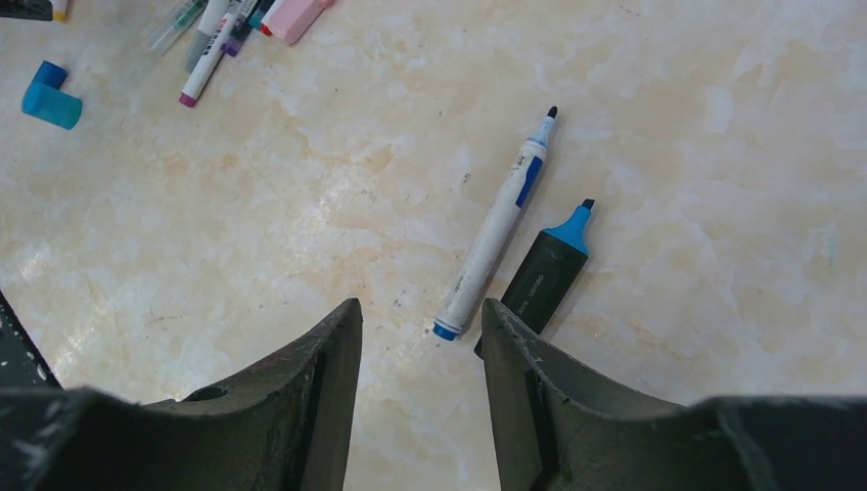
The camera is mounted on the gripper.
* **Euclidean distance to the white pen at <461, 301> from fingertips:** 9 centimetres
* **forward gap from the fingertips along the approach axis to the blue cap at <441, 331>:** 4 centimetres
